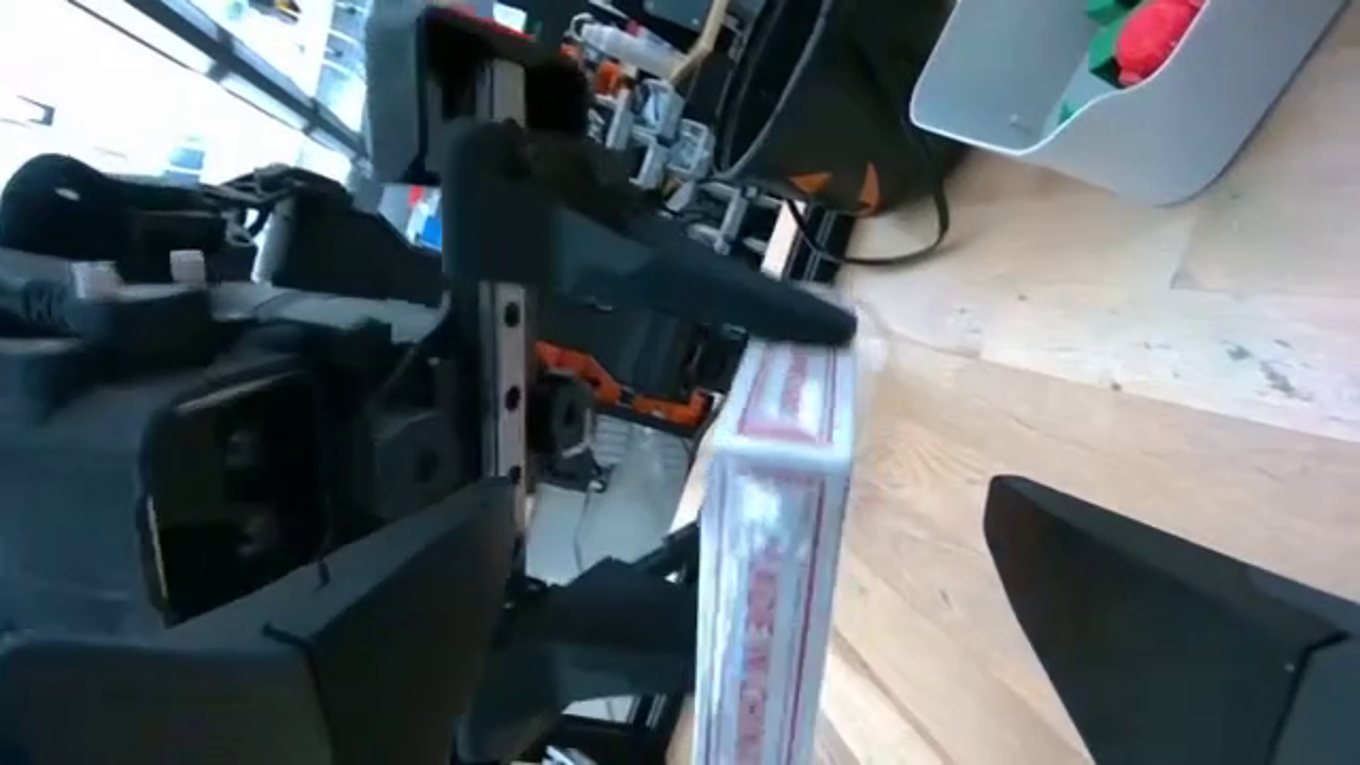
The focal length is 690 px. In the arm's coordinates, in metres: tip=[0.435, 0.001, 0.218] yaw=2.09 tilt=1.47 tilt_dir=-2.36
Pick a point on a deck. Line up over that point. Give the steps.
Deck: pixel (770, 534)
Going straight down, the gripper lands: right of the picture
Error right in the picture ≈ 0.012 m (as if seen from straight overhead; perspective puts the point's pixel left of the landing spot)
Error up in the picture ≈ -0.017 m
Picture right, in the arm's axes = (cos(yaw), sin(yaw)) = (cos(2.09), sin(2.09)) = (-0.496, 0.868)
Picture up, in the arm's axes = (-sin(yaw), cos(yaw)) = (-0.868, -0.496)
Move = error right × picture right + error up × picture up = 0.012 × (-0.496, 0.868) + (-0.017) × (-0.868, -0.496) = (0.009, 0.019) m
Goal = tip + move = (0.435, 0.001) + (0.009, 0.019) = (0.444, 0.020) m
Distance to move = √(0.009² + 0.019²) = 0.021 m
Lined up already (within 0.02 m)? 0.021 ≥ 0.02, so no
